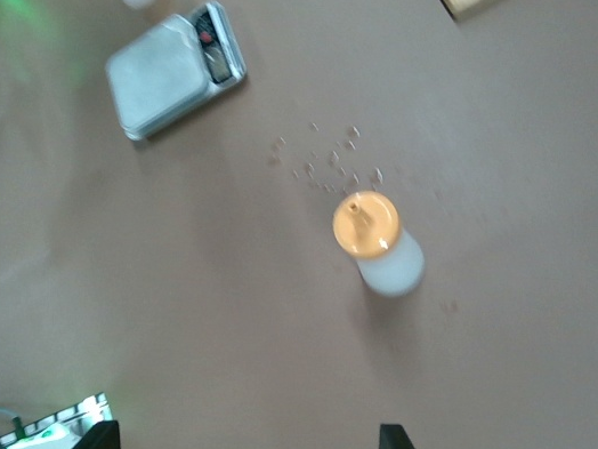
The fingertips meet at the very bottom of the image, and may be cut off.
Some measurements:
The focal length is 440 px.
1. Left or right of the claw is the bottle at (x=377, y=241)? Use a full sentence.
To grasp the bottle at (x=377, y=241), the jaws have to slide right.
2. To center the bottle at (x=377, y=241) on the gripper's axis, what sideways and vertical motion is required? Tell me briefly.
You'd move 3.4 inches right and 2.4 inches up.
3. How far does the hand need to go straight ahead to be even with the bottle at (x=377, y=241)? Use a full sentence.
The remaining forward travel before the fingers are even with the bottle at (x=377, y=241) is 7.6 inches.
